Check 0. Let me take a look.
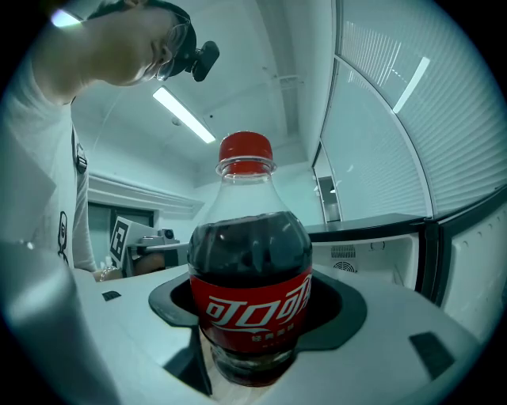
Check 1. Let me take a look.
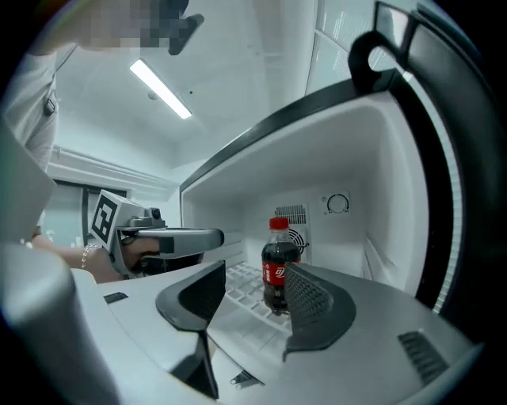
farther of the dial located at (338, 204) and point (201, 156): point (201, 156)
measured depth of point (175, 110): 5 feet
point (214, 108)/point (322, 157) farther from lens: point (214, 108)
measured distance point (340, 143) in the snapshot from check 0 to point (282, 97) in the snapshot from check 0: 5 feet
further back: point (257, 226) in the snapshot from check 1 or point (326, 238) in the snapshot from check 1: point (257, 226) in the snapshot from check 1
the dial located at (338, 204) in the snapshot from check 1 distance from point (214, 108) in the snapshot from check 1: 10 feet
